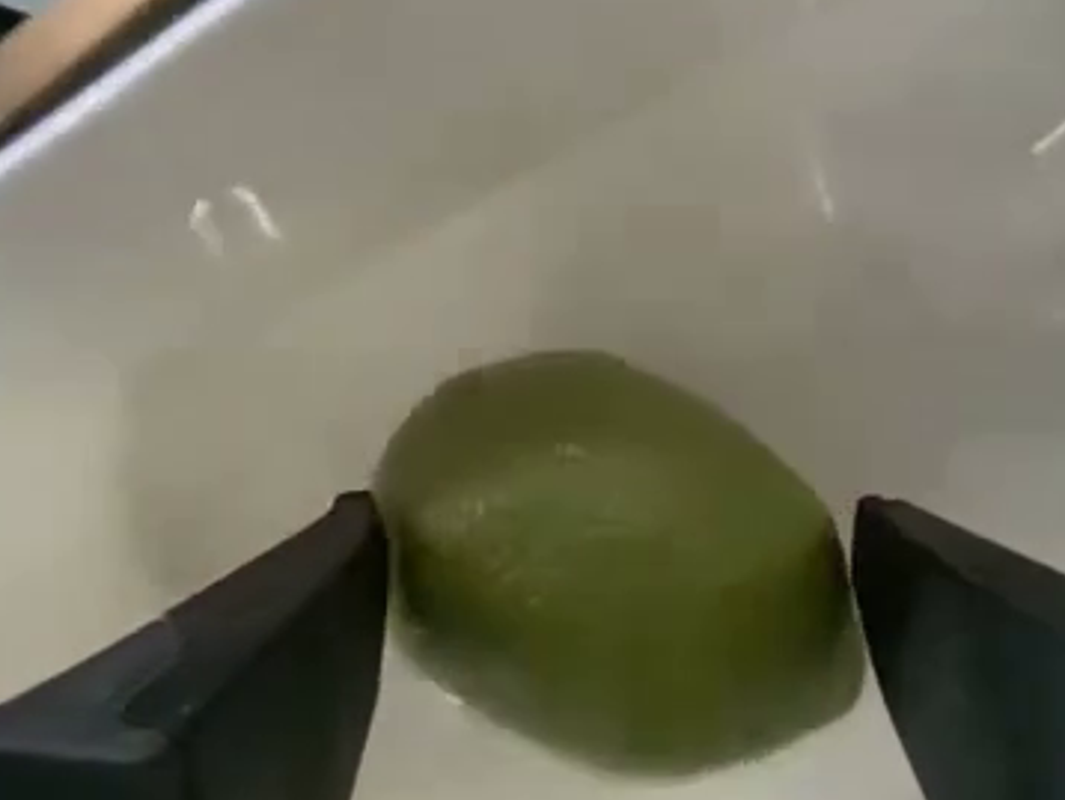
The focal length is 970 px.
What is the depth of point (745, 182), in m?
0.14
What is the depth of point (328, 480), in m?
0.16
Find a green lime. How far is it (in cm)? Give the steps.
Position in the image: (614, 599)
Endpoints: (573, 351), (658, 777)
Apparent size = √((658 − 573)² + (777 − 351)²) = 434 px
Actual size ≈ 4.7 cm
Distance from the camera = focal length × actual size / apparent size = 970 × 4.7 / 434 = 10.5 cm
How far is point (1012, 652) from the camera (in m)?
0.08
